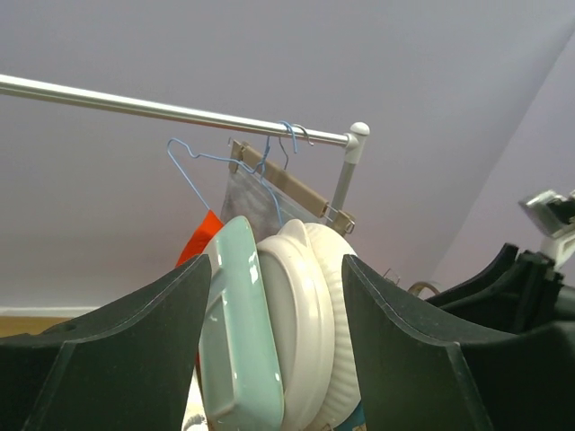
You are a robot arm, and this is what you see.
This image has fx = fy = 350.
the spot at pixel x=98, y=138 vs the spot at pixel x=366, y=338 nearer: the spot at pixel x=366, y=338
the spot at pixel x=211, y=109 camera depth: 26.5 in
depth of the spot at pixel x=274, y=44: 25.4 in
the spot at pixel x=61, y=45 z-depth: 21.9 in
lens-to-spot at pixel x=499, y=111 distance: 33.7 in
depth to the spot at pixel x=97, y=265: 30.7 in
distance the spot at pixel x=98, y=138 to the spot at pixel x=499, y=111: 35.6 in
